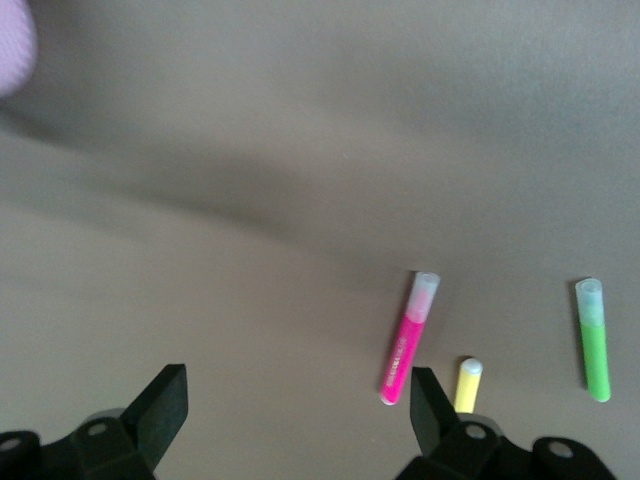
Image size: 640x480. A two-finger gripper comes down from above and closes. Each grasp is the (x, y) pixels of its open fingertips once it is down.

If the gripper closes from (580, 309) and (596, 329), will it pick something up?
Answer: No

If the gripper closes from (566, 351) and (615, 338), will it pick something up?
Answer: Yes

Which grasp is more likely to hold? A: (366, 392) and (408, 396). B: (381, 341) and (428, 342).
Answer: B

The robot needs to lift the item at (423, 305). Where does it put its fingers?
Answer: [[380, 341], [427, 345]]

